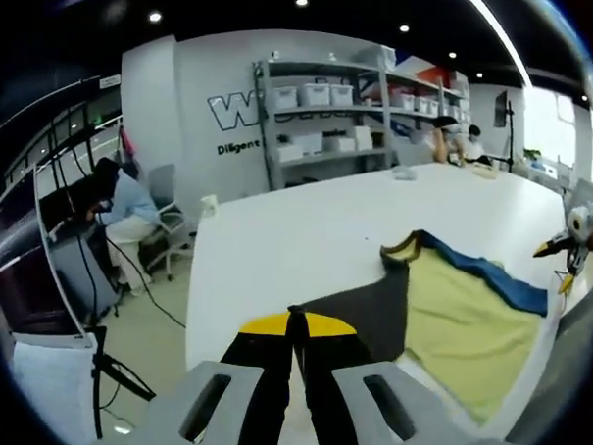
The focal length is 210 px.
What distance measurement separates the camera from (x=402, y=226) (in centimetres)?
58.4

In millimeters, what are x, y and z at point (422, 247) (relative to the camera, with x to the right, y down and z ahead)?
(323, 65, 460)

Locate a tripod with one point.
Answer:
[108,372]

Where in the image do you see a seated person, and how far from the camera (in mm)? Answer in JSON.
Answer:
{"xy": [127, 201], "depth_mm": 1283}

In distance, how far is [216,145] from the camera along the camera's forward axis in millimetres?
2280

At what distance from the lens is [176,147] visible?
6.317ft

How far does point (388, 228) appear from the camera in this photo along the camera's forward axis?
586 millimetres

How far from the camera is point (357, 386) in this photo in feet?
0.15

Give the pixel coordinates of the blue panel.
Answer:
(490, 274)

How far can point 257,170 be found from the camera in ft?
8.43

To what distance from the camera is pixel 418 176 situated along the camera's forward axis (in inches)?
41.66

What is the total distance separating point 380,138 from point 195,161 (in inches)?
103.51

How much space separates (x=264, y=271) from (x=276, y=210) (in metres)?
0.37

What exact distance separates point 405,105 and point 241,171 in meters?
2.49

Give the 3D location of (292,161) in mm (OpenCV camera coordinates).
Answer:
(-41, -629, 2079)

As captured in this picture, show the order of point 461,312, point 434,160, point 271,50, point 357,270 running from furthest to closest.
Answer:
point 271,50 → point 434,160 → point 357,270 → point 461,312

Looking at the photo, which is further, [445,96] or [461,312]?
[445,96]

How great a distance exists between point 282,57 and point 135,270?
2.94m

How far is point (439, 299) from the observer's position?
1.029 ft

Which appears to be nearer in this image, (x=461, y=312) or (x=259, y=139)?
(x=461, y=312)

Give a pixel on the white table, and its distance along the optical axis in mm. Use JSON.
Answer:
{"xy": [304, 230], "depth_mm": 641}
